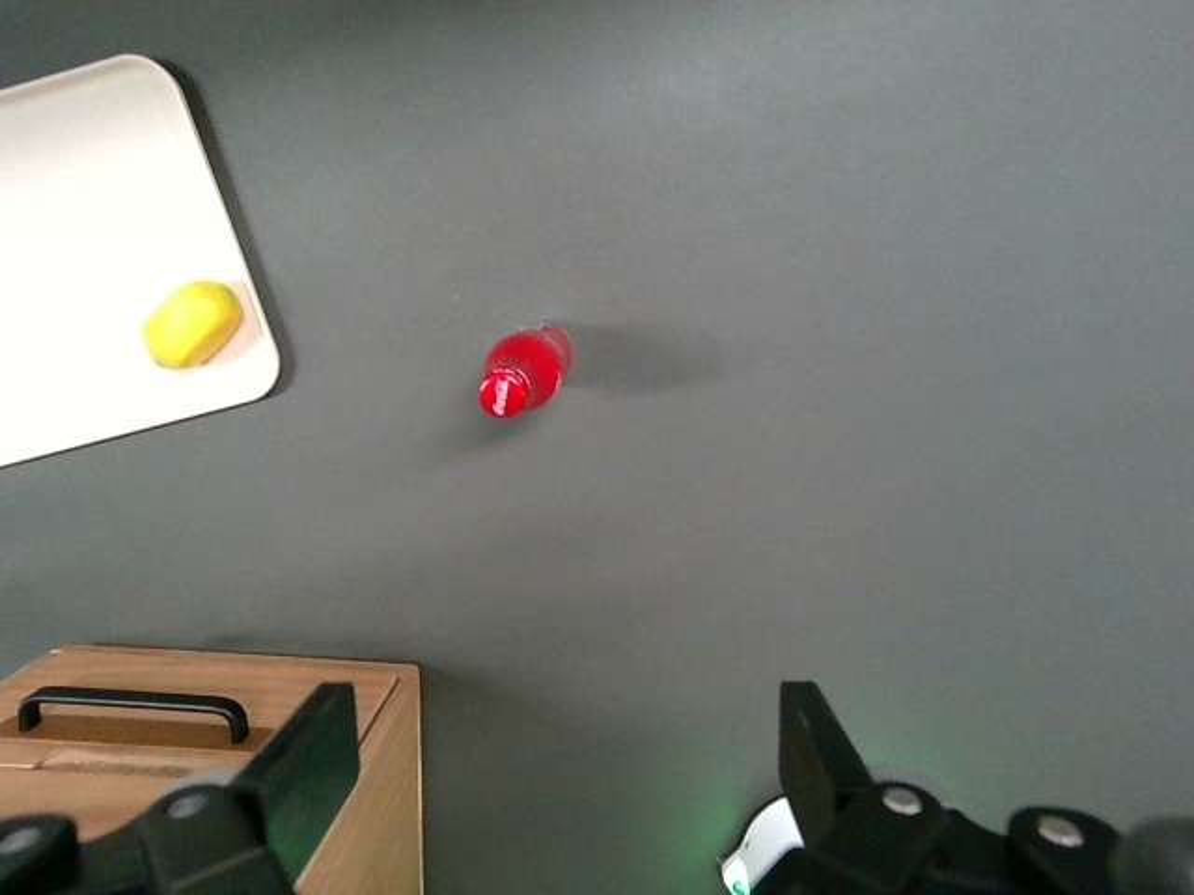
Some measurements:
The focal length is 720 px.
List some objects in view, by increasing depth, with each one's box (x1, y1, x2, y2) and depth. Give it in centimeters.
- red bottle: [479, 324, 573, 418], 44.2 cm
- wooden drawer box: [0, 647, 422, 895], 50.0 cm
- yellow lemon: [142, 282, 243, 369], 54.4 cm
- white tray: [0, 56, 280, 466], 55.5 cm

